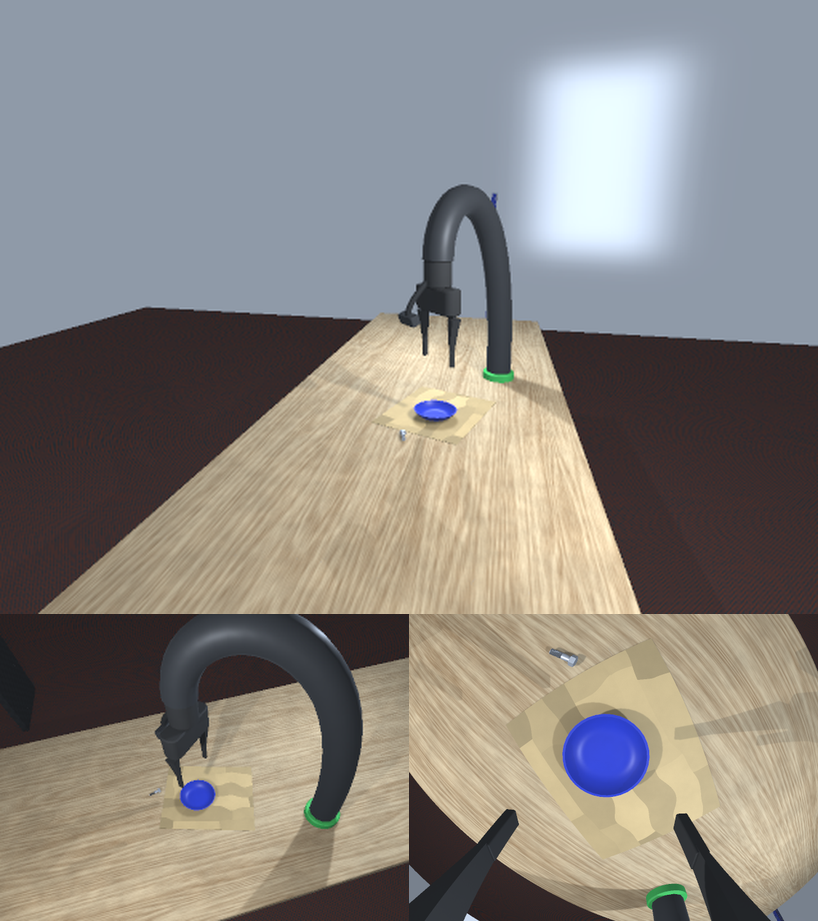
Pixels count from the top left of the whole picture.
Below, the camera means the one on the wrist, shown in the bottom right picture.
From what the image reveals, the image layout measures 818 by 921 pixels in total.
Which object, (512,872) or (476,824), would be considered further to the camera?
(512,872)

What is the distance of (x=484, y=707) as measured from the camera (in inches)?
8.53

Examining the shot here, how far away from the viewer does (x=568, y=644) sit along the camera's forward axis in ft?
0.634

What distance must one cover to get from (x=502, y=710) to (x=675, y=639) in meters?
0.238

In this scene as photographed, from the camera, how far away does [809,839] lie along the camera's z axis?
1.077ft

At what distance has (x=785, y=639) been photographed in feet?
0.563

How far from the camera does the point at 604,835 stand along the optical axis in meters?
0.286

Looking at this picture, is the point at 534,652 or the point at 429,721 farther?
the point at 429,721

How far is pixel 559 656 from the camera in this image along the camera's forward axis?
0.627 feet

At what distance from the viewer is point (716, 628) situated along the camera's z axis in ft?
0.593

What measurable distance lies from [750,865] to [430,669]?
2.497ft

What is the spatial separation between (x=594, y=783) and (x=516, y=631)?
0.227m

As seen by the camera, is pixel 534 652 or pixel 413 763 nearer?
pixel 534 652

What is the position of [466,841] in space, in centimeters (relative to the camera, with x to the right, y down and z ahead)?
(-149.0, 74.7, 145.3)

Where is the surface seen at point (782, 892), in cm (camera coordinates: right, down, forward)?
(66.8, 49.4, 43.4)

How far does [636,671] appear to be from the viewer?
205mm

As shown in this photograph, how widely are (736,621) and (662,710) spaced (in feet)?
0.583

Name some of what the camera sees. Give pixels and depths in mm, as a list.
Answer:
- bolt (564, 657): 190 mm
- bowl (606, 756): 237 mm
